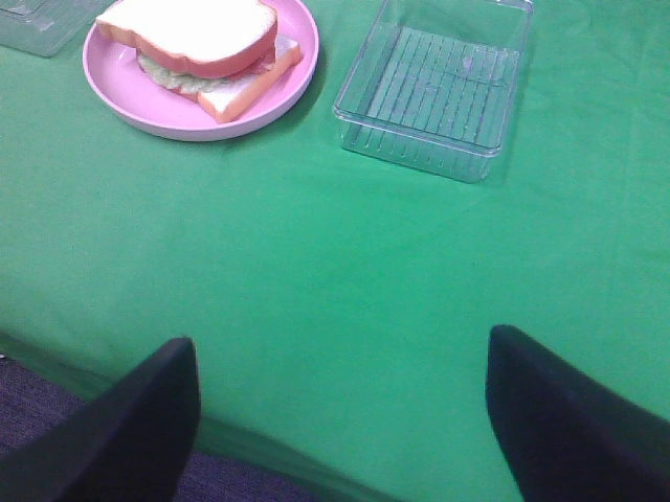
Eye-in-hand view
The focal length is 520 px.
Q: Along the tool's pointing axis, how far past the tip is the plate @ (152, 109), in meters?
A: Something like 0.367 meters.
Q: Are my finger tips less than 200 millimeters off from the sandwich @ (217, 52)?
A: no
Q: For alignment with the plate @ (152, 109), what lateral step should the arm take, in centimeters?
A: It's 15.2 centimeters to the left.
